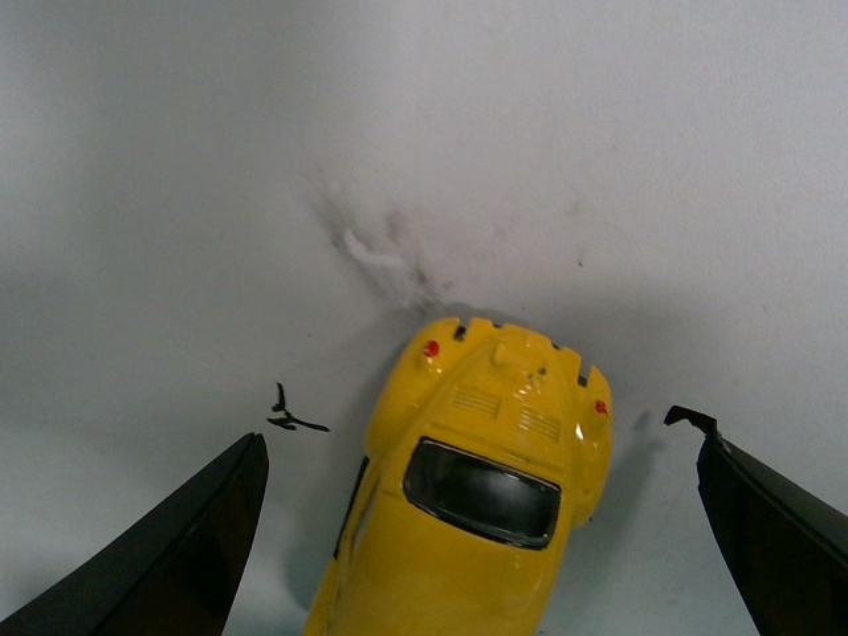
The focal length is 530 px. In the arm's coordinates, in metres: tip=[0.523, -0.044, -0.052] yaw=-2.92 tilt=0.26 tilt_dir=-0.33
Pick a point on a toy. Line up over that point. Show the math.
Toy: at (490, 433)
Spot straight below the gripper: (470, 436)
Error right in the picture ≈ 0.005 m
Error up in the picture ≈ 0.008 m
Picture right, in the arm's axes = (cos(yaw), sin(yaw)) = (cos(-2.92), sin(-2.92)) = (-0.976, -0.220)
Picture up, in the arm's axes = (-sin(yaw), cos(yaw)) = (0.220, -0.976)
Move = error right * picture right + error up * picture up = 0.005 * (-0.976, -0.220) + 0.008 * (0.220, -0.976) = (-0.003, -0.009) m
Goal = tip + move = (0.523, -0.044) + (-0.003, -0.009) = (0.520, -0.053) m
Distance to move = sqrt((-0.003)^2 + (-0.009)^2) = 0.009 m
Lined up before the move (within 0.02 m)? 0.009 < 0.02, so yes
